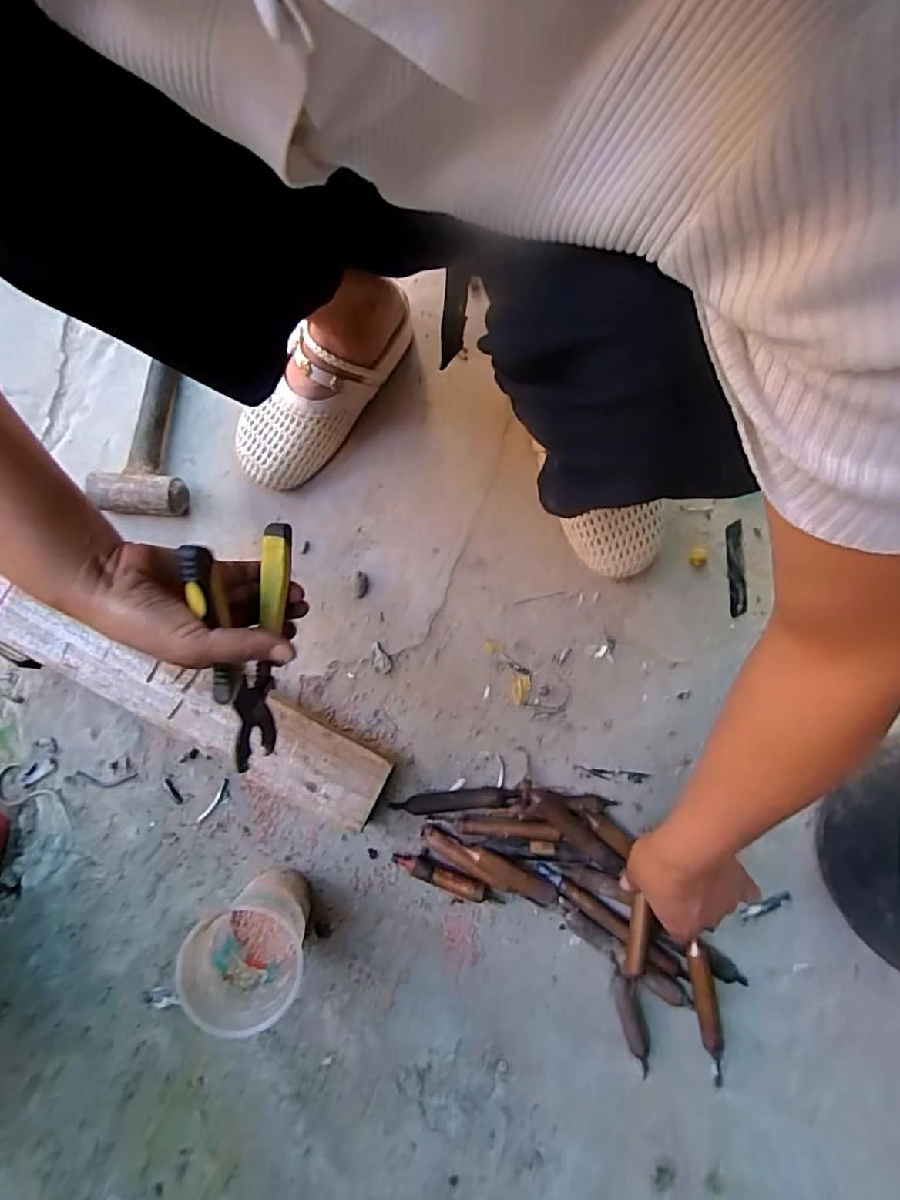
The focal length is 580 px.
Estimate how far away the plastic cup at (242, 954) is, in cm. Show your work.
Endpoints: (257, 876), (257, 1035)
Physical size ~ 13.3 cm
Size in pixels = 1035 - 876 = 159 px
Depth = focal length * physical size / size in pixels = 580 * 13.3 / 159 = 48.5 cm
